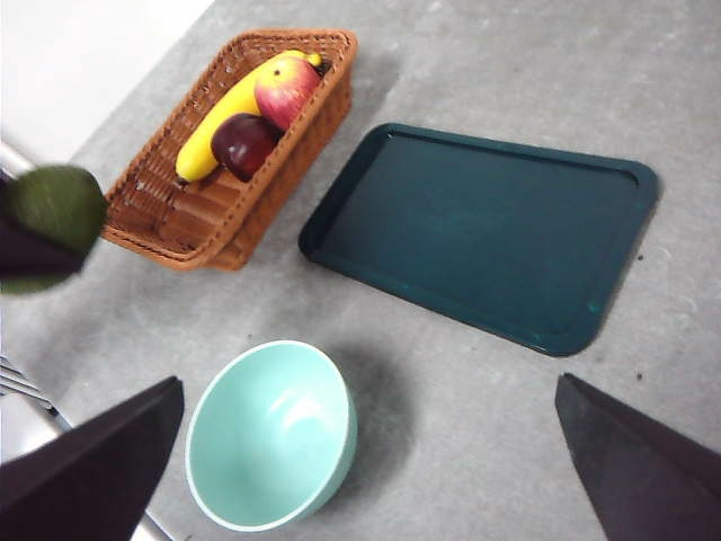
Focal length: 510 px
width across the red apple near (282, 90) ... 2.6 in
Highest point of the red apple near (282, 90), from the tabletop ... 3.1 in
